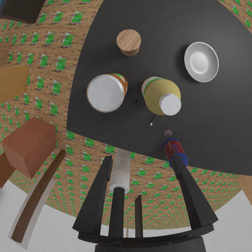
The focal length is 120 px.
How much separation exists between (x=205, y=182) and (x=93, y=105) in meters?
2.527

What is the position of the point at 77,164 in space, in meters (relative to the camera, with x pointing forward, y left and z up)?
(1.628, 0.740, -0.575)

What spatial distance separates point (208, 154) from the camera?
1.249 feet

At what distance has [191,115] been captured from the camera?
31.6 centimetres

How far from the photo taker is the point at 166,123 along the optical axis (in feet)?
1.095

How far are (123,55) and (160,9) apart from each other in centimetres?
17.1

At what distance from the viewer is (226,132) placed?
331 millimetres

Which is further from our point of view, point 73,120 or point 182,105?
point 73,120

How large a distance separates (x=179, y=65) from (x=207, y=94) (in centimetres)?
12.6

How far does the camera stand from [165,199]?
1986mm

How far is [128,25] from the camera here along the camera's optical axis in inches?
8.66

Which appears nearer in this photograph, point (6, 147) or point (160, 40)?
point (160, 40)

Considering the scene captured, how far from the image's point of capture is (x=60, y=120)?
131.4 cm

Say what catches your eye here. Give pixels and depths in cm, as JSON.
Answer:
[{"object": "can", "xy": [107, 91], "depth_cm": 18.4}, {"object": "bottle", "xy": [157, 92], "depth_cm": 17.2}, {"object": "bowl", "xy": [201, 62], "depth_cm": 24.0}, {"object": "cylinder", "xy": [128, 42], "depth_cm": 18.1}, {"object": "coin", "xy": [168, 133], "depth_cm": 34.6}]

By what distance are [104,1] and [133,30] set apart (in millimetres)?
175

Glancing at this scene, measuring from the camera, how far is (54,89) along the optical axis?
3.749ft

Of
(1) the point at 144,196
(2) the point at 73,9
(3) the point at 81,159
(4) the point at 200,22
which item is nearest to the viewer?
(4) the point at 200,22

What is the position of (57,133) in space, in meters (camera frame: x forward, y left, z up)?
(1.406, 0.932, -0.102)
